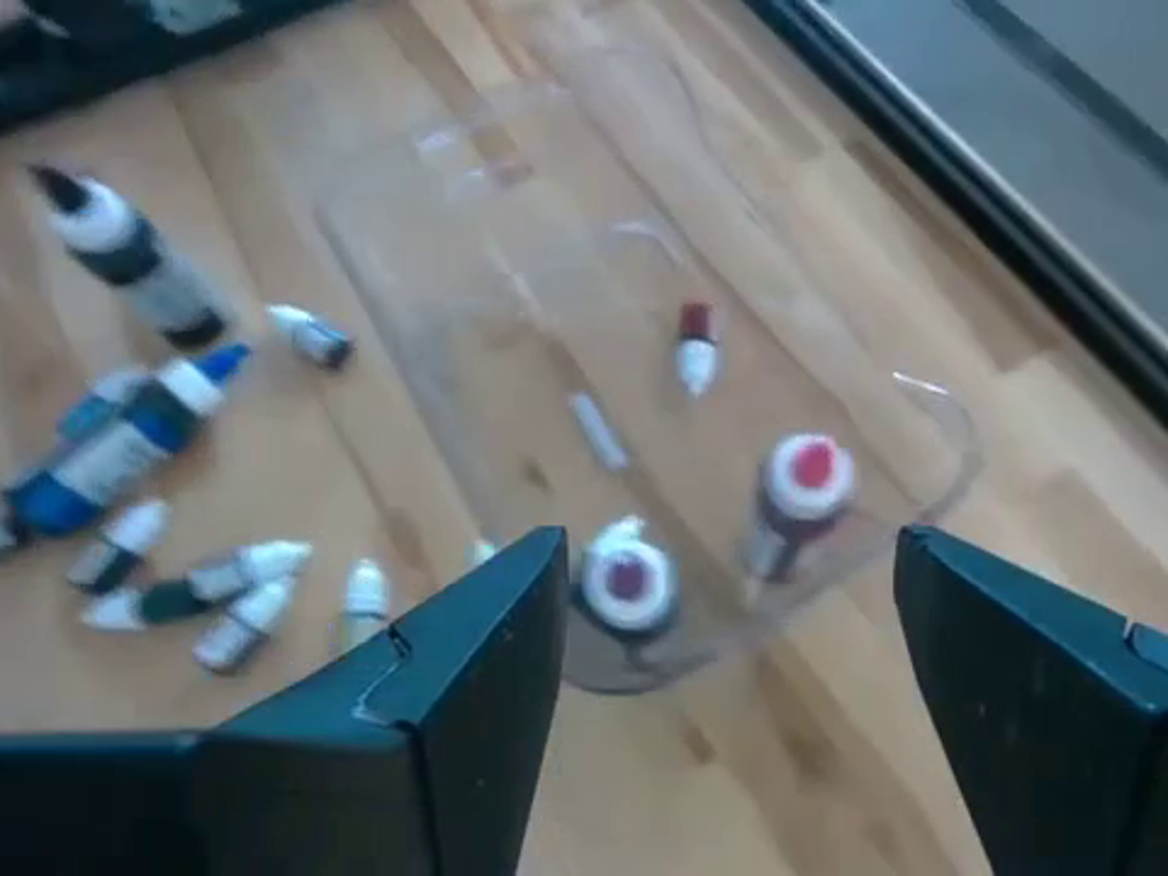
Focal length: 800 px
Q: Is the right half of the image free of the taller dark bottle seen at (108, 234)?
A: yes
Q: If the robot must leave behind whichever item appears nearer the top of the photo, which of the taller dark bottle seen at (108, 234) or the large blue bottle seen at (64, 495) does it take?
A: the large blue bottle
